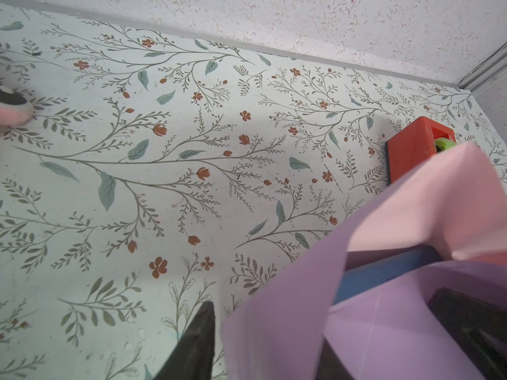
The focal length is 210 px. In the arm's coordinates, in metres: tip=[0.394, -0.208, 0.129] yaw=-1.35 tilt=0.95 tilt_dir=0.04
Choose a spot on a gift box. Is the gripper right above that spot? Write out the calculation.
Gift box: at (380, 275)
Where the gripper would land: (219, 308)
Gap right in the image ≈ 0.071 m
Gap up in the image ≈ 0.016 m
Image right, in the arm's axes = (cos(yaw), sin(yaw)) = (cos(-1.35), sin(-1.35)) = (0.219, -0.976)
Image up, in the arm's axes = (-sin(yaw), cos(yaw)) = (0.976, 0.219)
Move = gap right × image right + gap up × image up = 0.071 × (0.219, -0.976) + 0.016 × (0.976, 0.219) = (0.031, -0.066) m
Goal = tip + move = (0.394, -0.208) + (0.031, -0.066) = (0.425, -0.274) m
Length of the move = √(0.031² + (-0.066)²) = 0.073 m
Lined up (within 0.02 m)? 0.073 ≥ 0.02, so no
